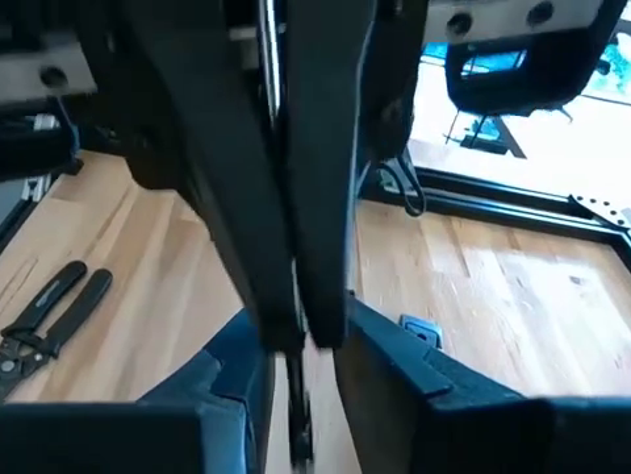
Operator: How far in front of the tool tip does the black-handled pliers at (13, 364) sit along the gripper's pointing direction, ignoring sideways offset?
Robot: Around 176 mm to go.
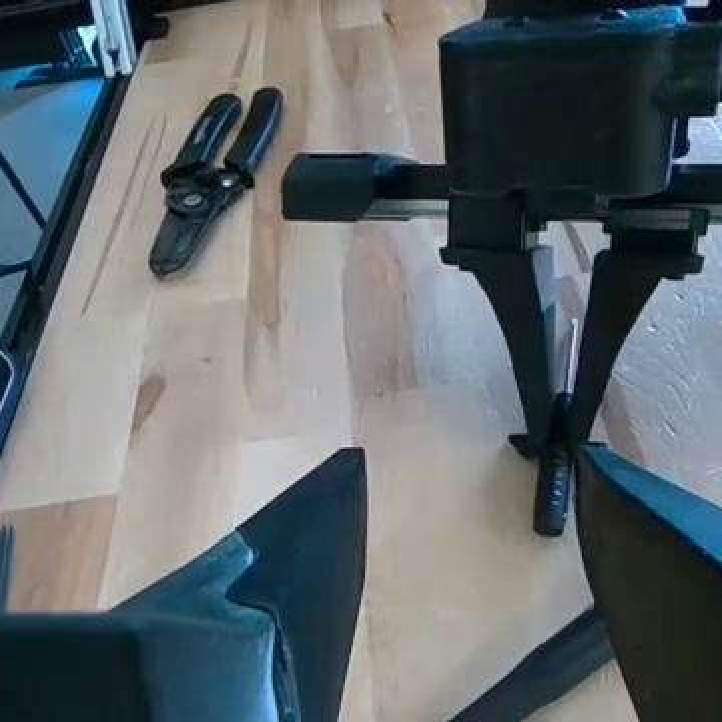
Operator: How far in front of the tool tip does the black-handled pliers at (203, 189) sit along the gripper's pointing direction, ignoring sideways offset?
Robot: Around 260 mm to go.
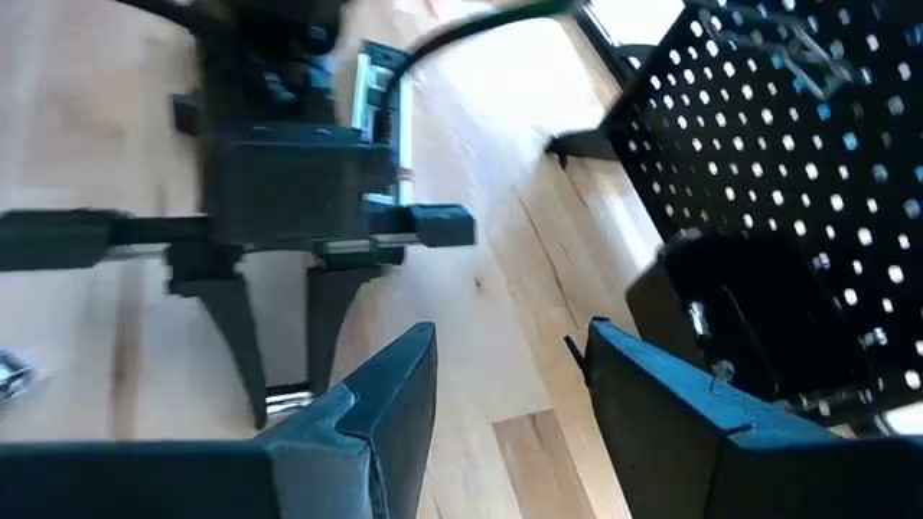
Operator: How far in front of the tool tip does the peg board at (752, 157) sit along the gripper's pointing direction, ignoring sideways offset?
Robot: Around 236 mm to go.
